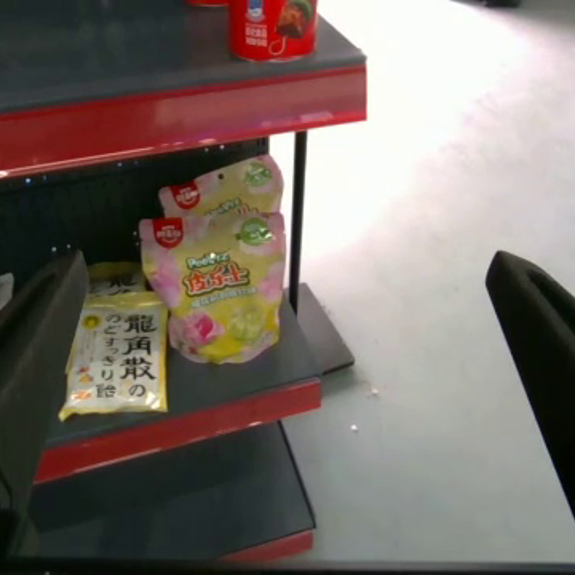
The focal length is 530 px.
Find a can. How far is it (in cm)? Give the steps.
Location: (275, 39)
Edges: (230, 30), (315, 30)
Span in the image = 315 - 230 = 85 px
True span: about 6.0 cm
Distance = focal length * true span / span in the image = 530 * 6.0 / 85 = 37.4 cm
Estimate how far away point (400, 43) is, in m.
2.699
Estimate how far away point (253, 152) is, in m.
0.775
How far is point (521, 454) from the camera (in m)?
1.235
